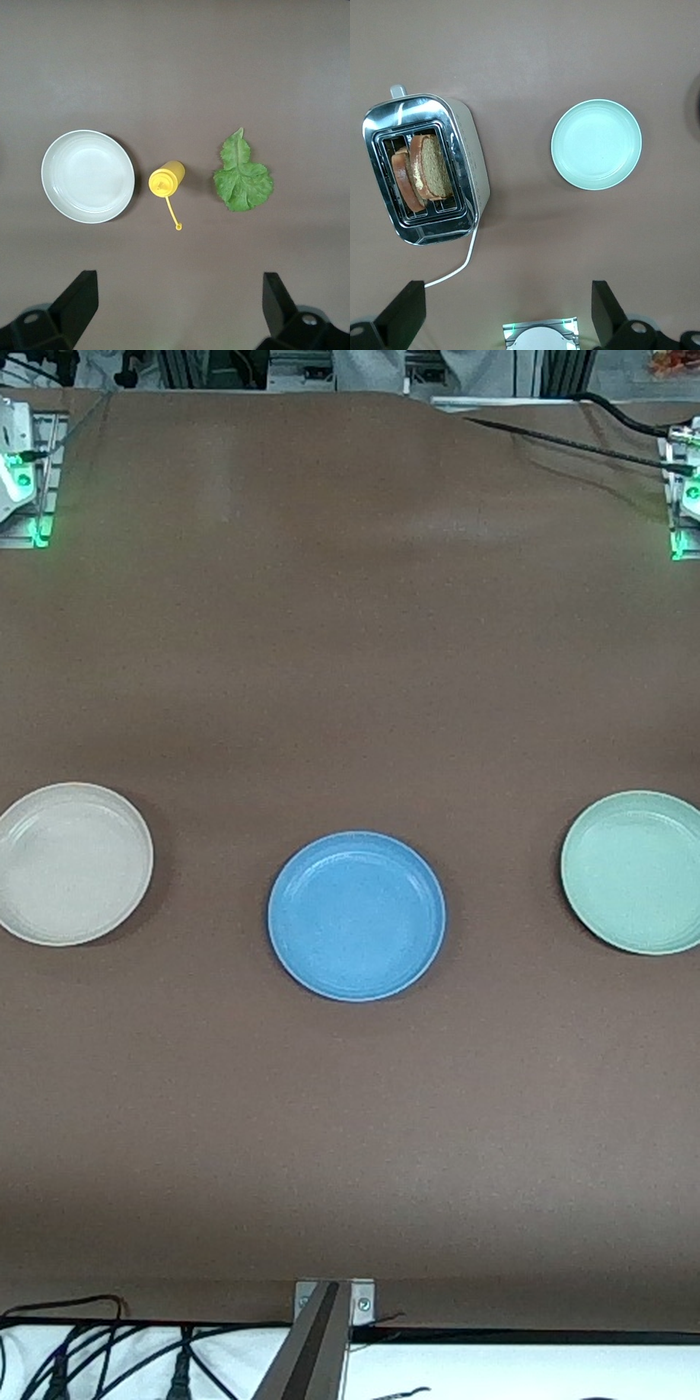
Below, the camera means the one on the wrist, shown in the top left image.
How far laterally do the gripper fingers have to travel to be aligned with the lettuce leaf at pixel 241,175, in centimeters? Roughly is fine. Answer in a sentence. Seen from the wrist camera, the lettuce leaf at pixel 241,175 is offset from the fingertips by 10 centimeters right.
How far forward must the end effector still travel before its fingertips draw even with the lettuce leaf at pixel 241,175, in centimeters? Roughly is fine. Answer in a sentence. The gripper's remaining advance to be level with the lettuce leaf at pixel 241,175 is 41 centimeters.
